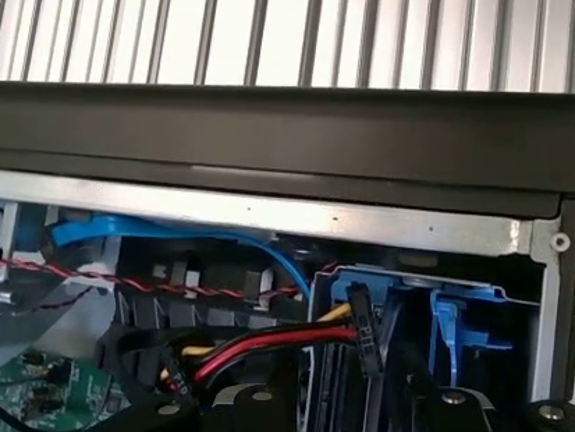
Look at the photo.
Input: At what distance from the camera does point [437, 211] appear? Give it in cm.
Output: 15.5
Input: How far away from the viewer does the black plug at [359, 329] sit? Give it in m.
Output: 0.151
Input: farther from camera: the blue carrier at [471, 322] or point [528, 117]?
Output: blue carrier at [471, 322]
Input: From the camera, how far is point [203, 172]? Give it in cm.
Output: 18.1
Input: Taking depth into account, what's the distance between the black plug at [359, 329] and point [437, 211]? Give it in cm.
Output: 4.0
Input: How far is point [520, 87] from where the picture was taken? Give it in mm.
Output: 312
